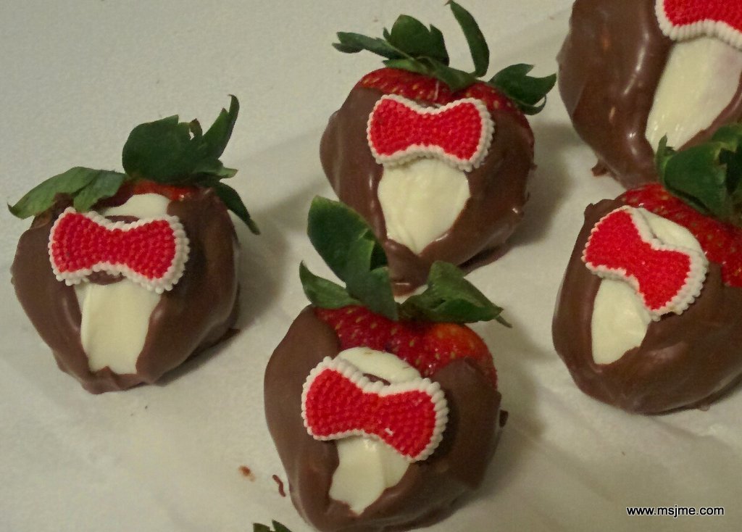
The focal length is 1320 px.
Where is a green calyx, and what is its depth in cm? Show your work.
Pixel: (151, 162)
Endpoints: (8, 207), (228, 140)
Apparent size = √((228 − 8)² + (207 − 140)²) = 230 px
Real size ≈ 4.0 cm
Depth = focal length × real size ÷ apparent size = 1320 × 4.0 ÷ 230 = 23.0 cm
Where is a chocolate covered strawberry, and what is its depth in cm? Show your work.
Pixel: (134, 256)
Endpoints: (69, 372), (232, 96)
Apparent size = √((232 − 69)² + (372 − 96)²) = 321 px
Real size ≈ 5.6 cm
Depth = focal length × real size ÷ apparent size = 1320 × 5.6 ÷ 321 = 23.0 cm
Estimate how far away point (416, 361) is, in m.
0.210
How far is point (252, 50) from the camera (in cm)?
31.0
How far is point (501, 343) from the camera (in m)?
0.244
